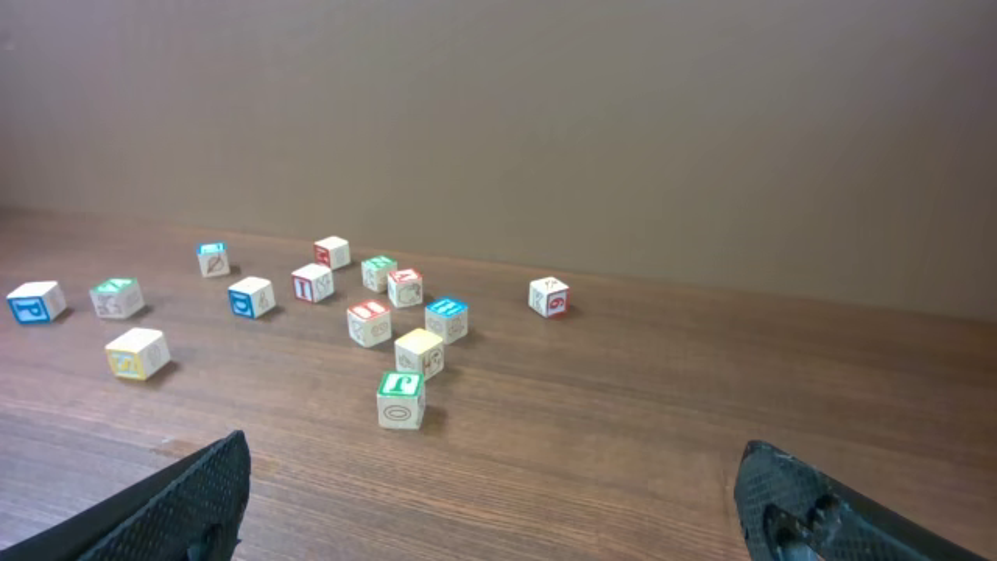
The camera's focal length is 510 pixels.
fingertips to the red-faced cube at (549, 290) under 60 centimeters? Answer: Yes
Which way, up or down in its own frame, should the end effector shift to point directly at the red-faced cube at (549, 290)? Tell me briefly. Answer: Move the gripper down.
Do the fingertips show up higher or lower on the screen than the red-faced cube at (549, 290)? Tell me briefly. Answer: The fingertips are lower in the frame.
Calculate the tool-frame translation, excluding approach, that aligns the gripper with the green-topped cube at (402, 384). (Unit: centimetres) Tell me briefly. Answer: You'd move 6.7 centimeters to the left and 15.0 centimeters down.
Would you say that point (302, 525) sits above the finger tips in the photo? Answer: No.
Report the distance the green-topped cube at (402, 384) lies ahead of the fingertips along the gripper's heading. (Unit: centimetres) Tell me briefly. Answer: Looks like 22.9 centimeters.
